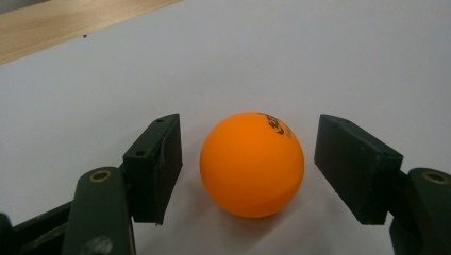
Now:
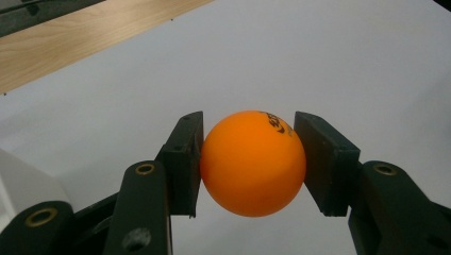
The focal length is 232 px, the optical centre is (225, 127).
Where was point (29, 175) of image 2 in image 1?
out of view
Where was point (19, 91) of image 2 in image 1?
out of view
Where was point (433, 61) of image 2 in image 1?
out of view
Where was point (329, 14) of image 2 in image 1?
[387, 17]
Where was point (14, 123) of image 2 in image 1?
out of view
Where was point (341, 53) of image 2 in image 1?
[432, 88]
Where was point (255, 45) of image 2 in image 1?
[244, 76]
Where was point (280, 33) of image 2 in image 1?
[295, 52]
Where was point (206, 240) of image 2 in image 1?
out of view
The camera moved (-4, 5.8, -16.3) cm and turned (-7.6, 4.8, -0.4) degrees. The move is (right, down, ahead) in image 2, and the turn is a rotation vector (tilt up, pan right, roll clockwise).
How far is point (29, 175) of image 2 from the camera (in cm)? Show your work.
Same point in image 1: out of view, so can't triangulate
Depth by eye ~ 15.2 cm
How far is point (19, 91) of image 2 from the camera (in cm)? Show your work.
Same point in image 1: out of view, so can't triangulate
Depth by eye ~ 24.3 cm
